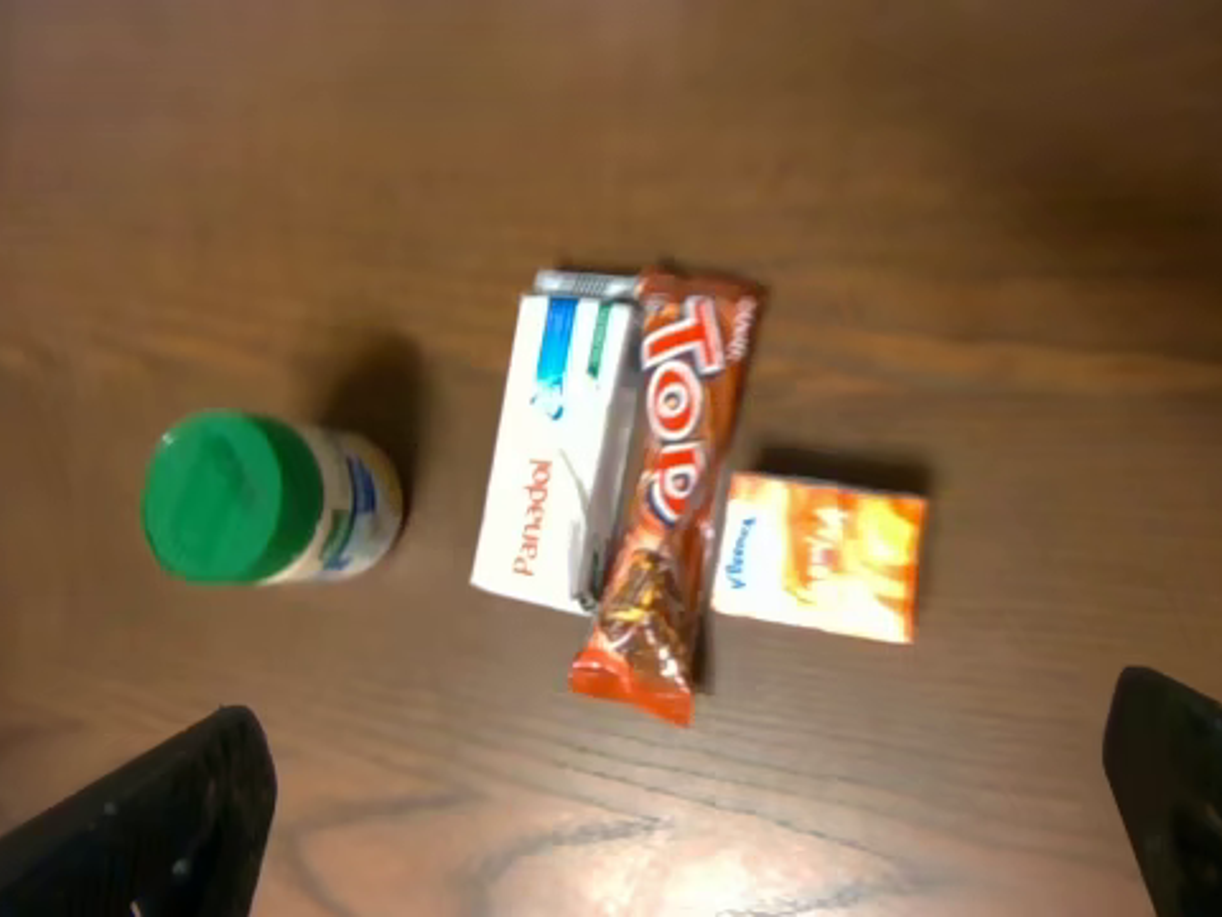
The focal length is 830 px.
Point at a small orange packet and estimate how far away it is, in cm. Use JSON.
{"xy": [828, 554], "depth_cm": 30.2}
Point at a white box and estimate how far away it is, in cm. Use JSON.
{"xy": [548, 452], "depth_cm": 33.4}
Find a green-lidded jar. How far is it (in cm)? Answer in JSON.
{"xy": [263, 500], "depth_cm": 30.5}
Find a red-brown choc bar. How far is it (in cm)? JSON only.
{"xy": [673, 485], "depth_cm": 32.1}
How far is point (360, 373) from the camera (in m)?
0.40
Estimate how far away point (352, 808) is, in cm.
37.0
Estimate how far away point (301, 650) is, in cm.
38.6
